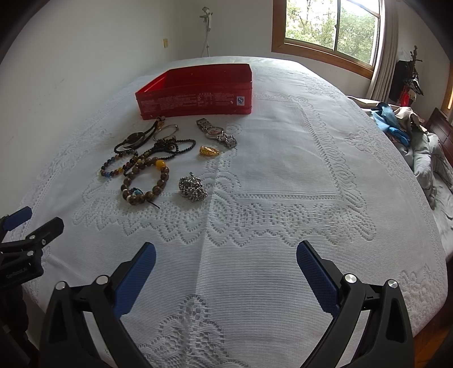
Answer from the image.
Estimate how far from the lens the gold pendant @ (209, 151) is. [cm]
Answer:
23.8 centimetres from the camera.
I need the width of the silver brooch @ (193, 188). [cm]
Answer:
Close to 2.6 centimetres.
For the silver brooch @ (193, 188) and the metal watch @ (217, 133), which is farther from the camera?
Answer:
The metal watch, I'd say.
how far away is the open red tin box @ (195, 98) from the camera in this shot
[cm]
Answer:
It's 29.5 centimetres away.
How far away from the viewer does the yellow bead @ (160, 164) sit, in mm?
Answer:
Roughly 221 millimetres.
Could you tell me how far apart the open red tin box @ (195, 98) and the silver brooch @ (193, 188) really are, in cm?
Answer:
It's about 20.6 centimetres.
